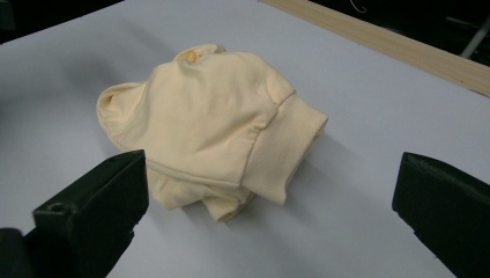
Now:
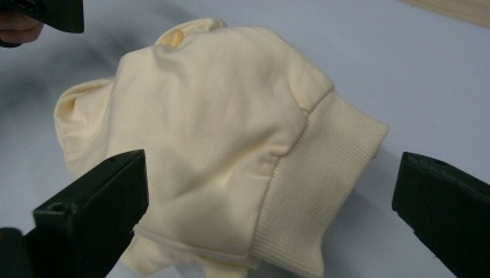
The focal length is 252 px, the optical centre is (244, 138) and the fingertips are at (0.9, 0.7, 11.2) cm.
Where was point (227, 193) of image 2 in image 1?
[228, 149]
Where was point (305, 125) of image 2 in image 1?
[276, 112]
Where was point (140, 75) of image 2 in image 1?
[170, 78]
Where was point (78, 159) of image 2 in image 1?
[120, 134]
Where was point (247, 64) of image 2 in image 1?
[242, 74]
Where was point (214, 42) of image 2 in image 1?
[221, 60]
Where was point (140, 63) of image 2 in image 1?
[169, 70]
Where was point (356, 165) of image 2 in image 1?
[307, 137]
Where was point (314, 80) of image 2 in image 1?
[283, 86]
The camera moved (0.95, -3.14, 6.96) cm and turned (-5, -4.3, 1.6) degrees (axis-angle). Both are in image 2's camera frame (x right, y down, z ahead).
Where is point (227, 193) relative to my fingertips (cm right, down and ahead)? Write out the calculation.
In image 1: (228, 149)
Lens distortion: small
Corrected for the turn = (228, 149) rotated by (5, 4.3, -1.6) degrees = (247, 127)
Parallax in y = 127 - 193 = -66 px
Pixels from centre = 127 - 138 = -11 px
Depth = (focal length * move down - pixels from centre * move ahead) / parallax = (252 * (-3.14) - (-11) * 6.96) / (-66) = (-791.28 - (-76.56)) / (-66) = -714.72 / (-66) = 10.8 cm
Right of the camera = (x - centre x) * depth / focal length = (227 - 244) * 10.8 / 252 = -0.7 cm
Down from the camera = (y - centre y) * depth / focal length = (193 - 138) * 10.8 / 252 = 2.4 cm
From the fingertips = (right, down, depth) - fingertips = (-0.7, 2.4, 10.8) - (0.9, 0.7, 11.2) = (-1.6, 1.7, -0.4) cm
Between the fingers? maybe
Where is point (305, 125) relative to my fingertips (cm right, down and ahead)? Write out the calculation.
In image 1: (276, 112)
Lens distortion: small
Corrected for the turn = (276, 112) rotated by (5, 4.3, -1.6) degrees = (295, 88)
Parallax in y = 88 - 125 = -37 px
Pixels from centre = 88 - 138 = -50 px
Depth = (focal length * move down - pixels from centre * move ahead) / parallax = (252 * (-3.14) - (-50) * 6.96) / (-37) = (-791.28 - (-348)) / (-37) = -443.28 / (-37) = 12.0 cm
Right of the camera = (x - centre x) * depth / focal length = (305 - 244) * 12.0 / 252 = 2.9 cm
Down from the camera = (y - centre y) * depth / focal length = (125 - 138) * 12.0 / 252 = -0.6 cm
From the fingertips = (right, down, depth) - fingertips = (2.9, -0.6, 12.0) - (0.9, 0.7, 11.2) = (2.0, -1.3, 0.8) cm
Between the fingers? maybe
